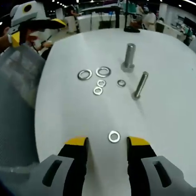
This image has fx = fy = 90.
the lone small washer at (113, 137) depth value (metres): 0.119
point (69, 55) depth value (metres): 0.258
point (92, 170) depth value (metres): 0.095
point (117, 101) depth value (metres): 0.149
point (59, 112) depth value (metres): 0.151
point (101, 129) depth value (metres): 0.128
